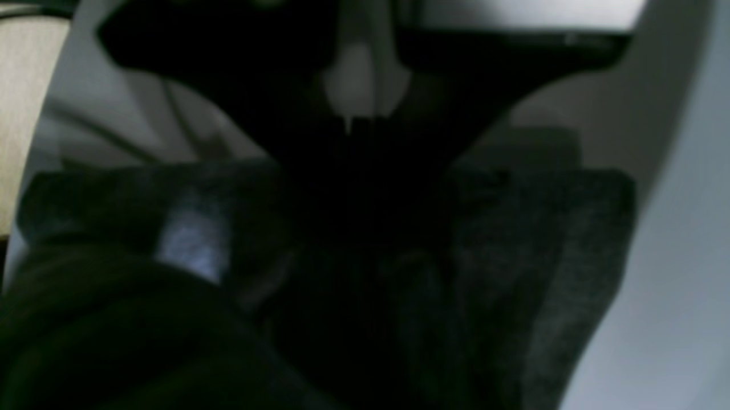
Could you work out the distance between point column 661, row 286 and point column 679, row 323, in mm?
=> ~18mm
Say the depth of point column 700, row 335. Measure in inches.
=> Around 4.4in.
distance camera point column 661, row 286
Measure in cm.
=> 11.0cm.
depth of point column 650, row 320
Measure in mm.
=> 112mm or so.
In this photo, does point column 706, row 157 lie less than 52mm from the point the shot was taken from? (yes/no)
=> No
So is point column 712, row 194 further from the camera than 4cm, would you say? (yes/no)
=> Yes
